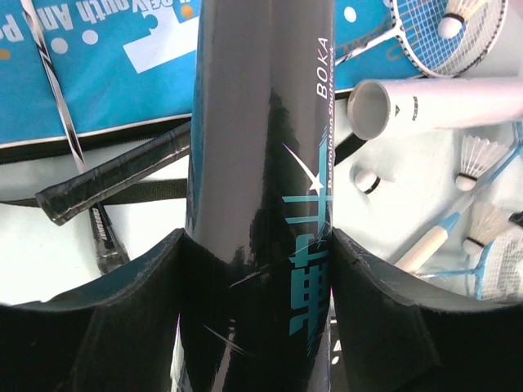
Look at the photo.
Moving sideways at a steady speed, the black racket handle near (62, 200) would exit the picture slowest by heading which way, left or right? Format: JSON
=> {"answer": "right"}
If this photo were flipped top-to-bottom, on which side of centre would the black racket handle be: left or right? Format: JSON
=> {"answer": "left"}
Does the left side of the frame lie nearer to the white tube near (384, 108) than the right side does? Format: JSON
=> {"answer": "no"}
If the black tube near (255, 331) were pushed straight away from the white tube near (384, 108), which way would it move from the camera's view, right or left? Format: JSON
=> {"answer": "left"}
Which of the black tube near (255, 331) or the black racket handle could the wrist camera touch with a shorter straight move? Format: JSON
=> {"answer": "the black tube"}
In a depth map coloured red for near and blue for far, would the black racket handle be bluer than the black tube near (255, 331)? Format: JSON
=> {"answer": "yes"}
